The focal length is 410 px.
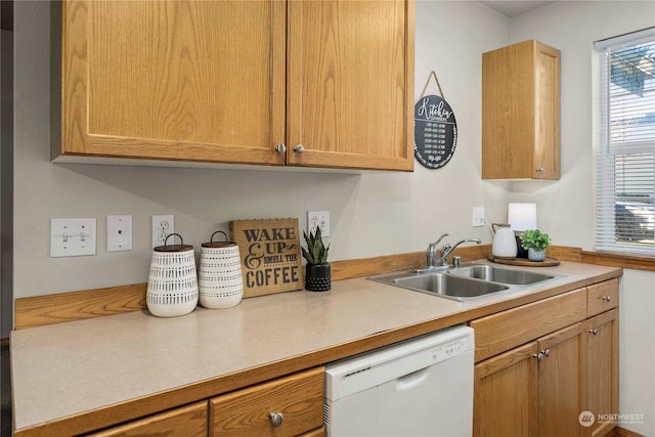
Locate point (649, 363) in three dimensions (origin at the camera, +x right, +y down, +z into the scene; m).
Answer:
(1.69, 0.76, 2.18)

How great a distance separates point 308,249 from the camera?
1.71m

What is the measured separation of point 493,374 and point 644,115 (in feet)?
5.67

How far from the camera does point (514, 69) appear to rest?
2.42m

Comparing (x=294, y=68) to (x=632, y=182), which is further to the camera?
(x=632, y=182)

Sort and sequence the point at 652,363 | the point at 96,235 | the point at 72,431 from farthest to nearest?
the point at 652,363
the point at 96,235
the point at 72,431

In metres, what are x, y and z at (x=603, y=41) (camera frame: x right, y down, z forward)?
(1.56, -1.00, 2.35)

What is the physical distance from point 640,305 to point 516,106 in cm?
126

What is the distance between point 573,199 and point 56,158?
259 centimetres

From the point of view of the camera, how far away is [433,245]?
2188mm

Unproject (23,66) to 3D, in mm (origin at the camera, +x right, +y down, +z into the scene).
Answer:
(-884, -443, 1203)

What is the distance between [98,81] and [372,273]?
1.40 metres

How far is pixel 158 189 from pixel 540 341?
5.31ft

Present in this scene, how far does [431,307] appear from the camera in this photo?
4.69 feet

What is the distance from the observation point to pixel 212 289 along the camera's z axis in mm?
1393

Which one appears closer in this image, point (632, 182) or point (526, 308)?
point (526, 308)

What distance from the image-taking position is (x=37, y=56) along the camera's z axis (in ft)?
4.01

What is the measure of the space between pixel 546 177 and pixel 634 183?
43 cm

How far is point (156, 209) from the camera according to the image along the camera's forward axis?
56.1 inches

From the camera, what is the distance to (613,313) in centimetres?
221

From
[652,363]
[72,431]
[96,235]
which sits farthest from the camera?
[652,363]

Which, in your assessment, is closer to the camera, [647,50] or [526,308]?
[526,308]

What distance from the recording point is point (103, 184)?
133 cm
